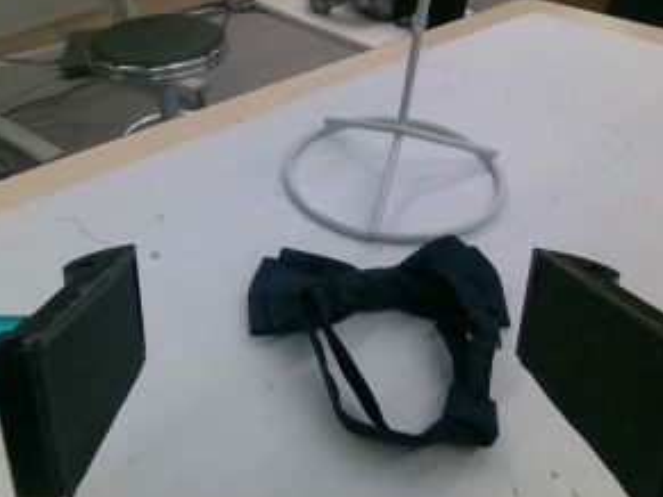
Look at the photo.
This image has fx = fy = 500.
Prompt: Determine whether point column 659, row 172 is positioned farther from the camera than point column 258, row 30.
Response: no

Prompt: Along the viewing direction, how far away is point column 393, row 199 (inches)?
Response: approximately 11.9 inches

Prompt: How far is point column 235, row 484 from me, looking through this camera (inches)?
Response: approximately 6.8 inches

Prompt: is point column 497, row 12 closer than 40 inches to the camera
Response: yes

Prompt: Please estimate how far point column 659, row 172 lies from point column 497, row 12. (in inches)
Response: approximately 15.1 inches

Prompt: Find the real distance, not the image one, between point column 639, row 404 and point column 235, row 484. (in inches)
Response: approximately 5.5 inches

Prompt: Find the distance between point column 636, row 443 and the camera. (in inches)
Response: approximately 3.0 inches

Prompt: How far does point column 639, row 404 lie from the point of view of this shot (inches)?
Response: approximately 3.0 inches

